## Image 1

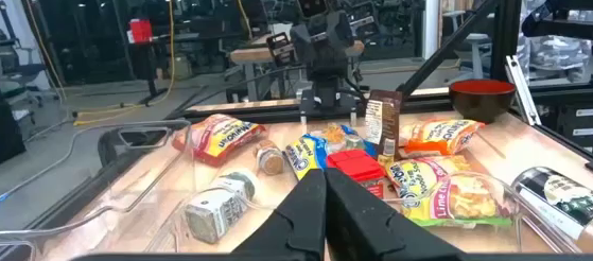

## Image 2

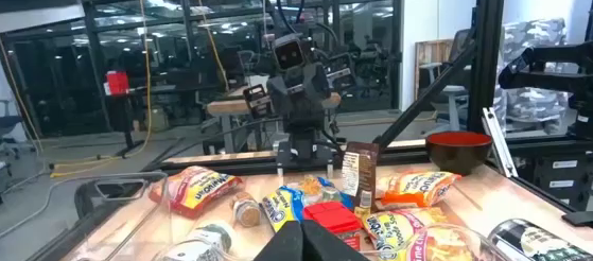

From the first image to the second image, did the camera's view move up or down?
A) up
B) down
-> A)
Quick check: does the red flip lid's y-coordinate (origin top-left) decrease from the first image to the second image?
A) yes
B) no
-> B)
